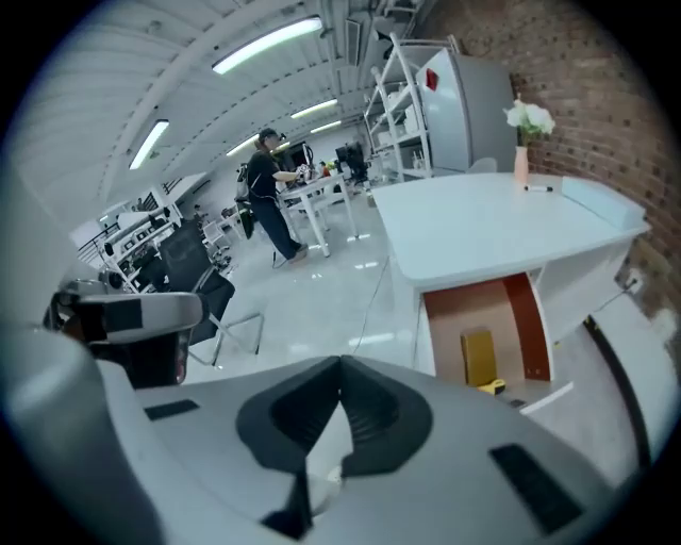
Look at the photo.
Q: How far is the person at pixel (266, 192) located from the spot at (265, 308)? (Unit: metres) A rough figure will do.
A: 1.22
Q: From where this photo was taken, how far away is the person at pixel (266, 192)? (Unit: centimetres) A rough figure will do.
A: 152
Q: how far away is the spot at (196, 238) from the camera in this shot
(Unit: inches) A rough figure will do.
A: 33
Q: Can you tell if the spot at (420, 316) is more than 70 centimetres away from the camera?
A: No
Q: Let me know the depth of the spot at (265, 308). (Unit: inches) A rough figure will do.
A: 58
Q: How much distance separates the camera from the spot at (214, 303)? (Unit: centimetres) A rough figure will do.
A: 91
